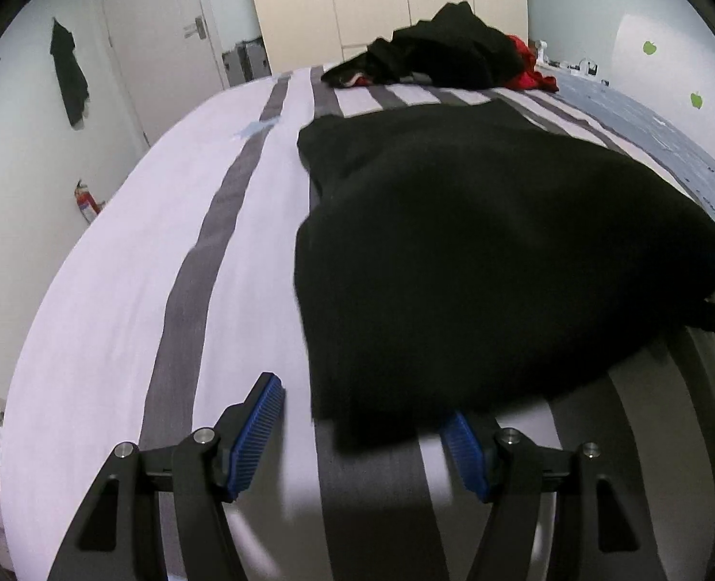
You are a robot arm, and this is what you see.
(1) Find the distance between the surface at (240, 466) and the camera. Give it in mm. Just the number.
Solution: 67
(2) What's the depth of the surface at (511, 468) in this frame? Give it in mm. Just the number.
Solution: 59
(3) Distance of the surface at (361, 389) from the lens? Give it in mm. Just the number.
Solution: 102
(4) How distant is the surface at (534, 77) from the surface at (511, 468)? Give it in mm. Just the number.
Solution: 736
